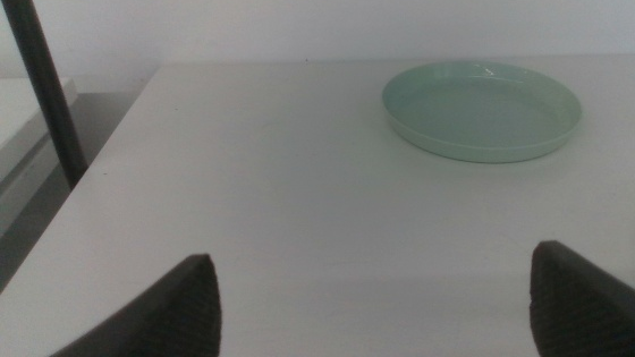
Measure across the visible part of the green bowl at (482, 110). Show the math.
Real size ≈ 18.1 cm
Opposite edges: (387, 111), (582, 111)
Size in the image = 582 − 387 = 195 px
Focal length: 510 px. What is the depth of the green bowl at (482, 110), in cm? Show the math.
Distance from the camera = focal length × real size / size in the image = 510 × 18.1 / 195 = 47.3 cm
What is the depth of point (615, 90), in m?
0.553
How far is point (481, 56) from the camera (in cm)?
63.4
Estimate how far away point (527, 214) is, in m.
0.375
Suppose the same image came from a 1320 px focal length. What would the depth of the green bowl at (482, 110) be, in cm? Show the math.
Distance from the camera = focal length × real size / size in the image = 1320 × 18.1 / 195 = 122.5 cm
